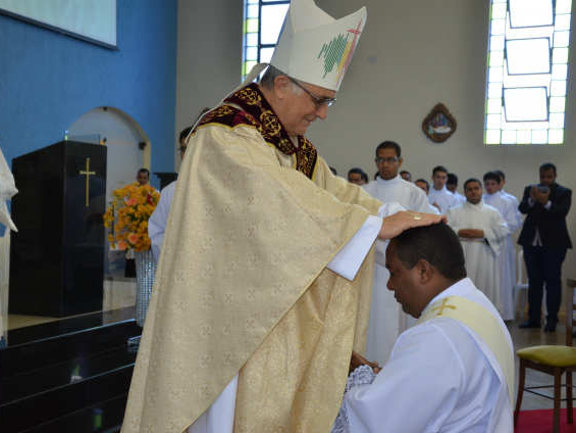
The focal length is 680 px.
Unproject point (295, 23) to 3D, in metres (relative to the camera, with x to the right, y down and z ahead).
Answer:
(0.03, -0.69, 2.45)

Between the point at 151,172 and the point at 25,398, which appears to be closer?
the point at 25,398

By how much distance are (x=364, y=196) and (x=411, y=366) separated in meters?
0.91

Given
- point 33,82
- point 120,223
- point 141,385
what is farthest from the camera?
point 33,82

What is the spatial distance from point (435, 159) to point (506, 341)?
9.43 m

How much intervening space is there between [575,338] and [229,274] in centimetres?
673

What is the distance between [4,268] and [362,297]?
5.87 metres

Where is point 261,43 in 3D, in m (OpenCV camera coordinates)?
(-0.49, -3.20, 12.55)

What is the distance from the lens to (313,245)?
6.70 ft

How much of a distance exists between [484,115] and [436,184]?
5.68 ft

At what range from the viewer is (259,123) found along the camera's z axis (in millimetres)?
2308

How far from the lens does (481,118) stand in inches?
430

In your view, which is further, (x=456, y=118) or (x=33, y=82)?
(x=456, y=118)

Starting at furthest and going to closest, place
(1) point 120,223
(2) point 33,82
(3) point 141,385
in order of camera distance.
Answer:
(2) point 33,82 > (1) point 120,223 > (3) point 141,385

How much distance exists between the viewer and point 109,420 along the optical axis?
432 centimetres

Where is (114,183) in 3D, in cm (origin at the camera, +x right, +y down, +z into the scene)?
(-298, -57, 1163)

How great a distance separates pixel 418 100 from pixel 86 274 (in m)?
7.08

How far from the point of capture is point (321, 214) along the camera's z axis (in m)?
2.05

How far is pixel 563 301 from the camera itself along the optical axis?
10.1 metres

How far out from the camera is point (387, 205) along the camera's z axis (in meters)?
2.41

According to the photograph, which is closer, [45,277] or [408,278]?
[408,278]

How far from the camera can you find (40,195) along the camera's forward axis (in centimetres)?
589

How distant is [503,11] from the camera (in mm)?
10763
